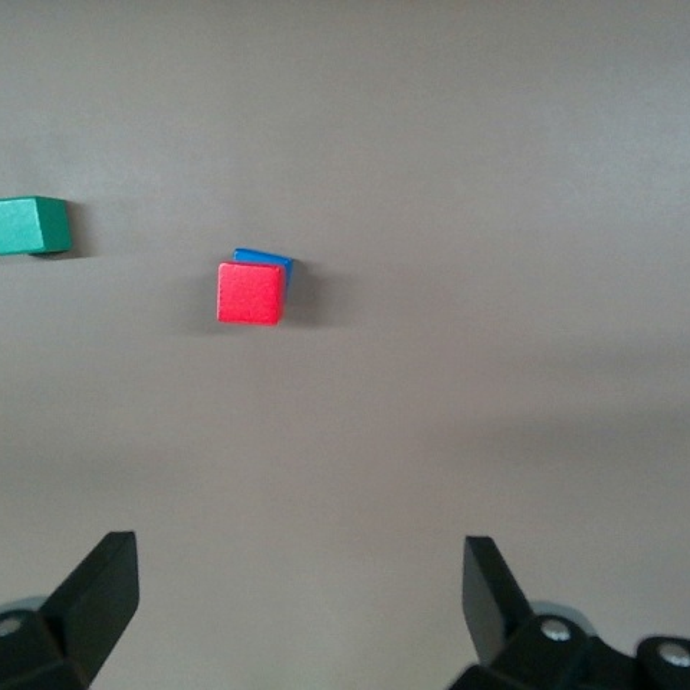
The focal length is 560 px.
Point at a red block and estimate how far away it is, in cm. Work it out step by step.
Location: (250, 288)
Opposite edges: (219, 292), (284, 295)
Size in the image = sqrt((284 - 219)^2 + (295 - 292)^2) = 65 px
Real size ≈ 5.3 cm
Depth = focal length * real size / size in the image = 560 * 5.3 / 65 = 45.7 cm
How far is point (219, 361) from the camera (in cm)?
56.7
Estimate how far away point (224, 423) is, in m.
0.58
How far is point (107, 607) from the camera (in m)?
0.13
